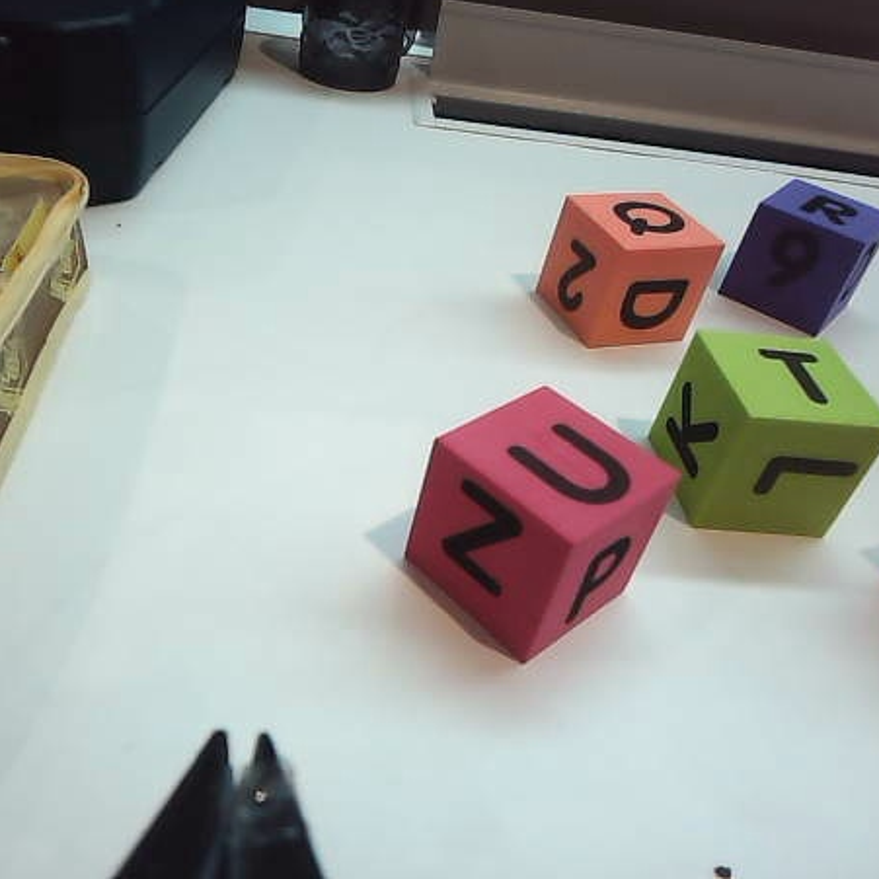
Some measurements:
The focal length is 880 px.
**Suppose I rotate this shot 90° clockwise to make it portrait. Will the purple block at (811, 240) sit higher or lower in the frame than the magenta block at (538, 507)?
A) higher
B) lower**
B

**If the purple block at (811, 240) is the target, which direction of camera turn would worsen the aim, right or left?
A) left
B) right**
A

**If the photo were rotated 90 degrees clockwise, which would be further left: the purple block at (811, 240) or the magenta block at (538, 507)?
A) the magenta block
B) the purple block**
A

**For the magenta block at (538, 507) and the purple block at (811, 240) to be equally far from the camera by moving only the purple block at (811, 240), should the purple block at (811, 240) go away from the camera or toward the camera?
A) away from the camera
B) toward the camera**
B

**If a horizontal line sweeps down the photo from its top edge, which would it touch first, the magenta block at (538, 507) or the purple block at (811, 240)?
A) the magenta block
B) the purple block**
B

